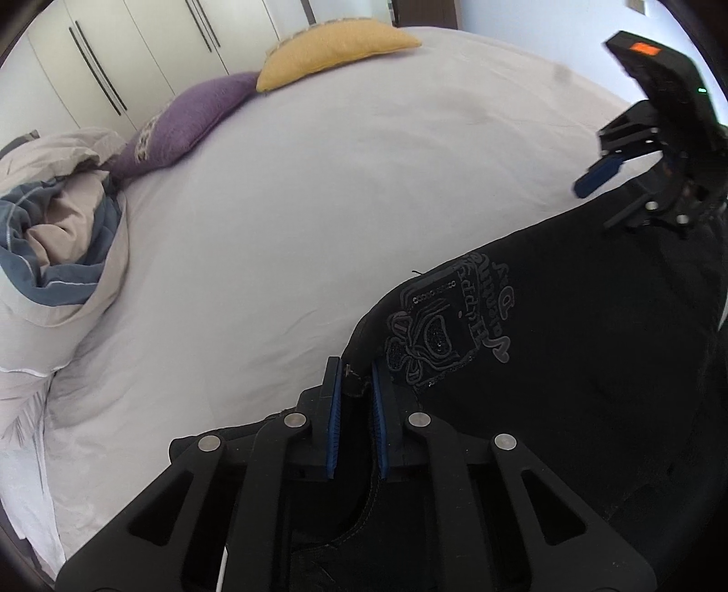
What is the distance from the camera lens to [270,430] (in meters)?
0.08

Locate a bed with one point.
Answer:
[319,205]

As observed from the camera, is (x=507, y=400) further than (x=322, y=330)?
No

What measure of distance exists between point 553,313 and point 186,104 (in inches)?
31.99

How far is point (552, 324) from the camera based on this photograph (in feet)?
0.64

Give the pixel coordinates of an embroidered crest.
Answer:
[446,327]

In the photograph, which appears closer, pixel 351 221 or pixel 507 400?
pixel 507 400

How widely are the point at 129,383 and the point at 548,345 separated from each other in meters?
0.53

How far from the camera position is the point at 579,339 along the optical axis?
7.43 inches

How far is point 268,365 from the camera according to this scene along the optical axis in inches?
10.98

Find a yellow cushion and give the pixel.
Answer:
(337,49)

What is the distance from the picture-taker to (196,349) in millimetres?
310

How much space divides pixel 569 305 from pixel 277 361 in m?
0.28

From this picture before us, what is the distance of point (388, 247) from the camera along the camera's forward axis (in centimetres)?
30.9

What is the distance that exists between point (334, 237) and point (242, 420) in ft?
0.77

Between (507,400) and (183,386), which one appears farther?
(183,386)

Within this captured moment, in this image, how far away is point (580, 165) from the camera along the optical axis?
29.9 centimetres

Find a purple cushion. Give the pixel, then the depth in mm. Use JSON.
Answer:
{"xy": [182, 122], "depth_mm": 483}

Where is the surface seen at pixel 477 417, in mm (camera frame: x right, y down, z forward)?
(90, 91, 187)

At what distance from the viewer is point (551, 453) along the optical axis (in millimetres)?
159

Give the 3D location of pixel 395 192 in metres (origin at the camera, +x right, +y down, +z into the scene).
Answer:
(0.047, -0.136, 0.348)

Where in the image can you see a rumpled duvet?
(59, 228)
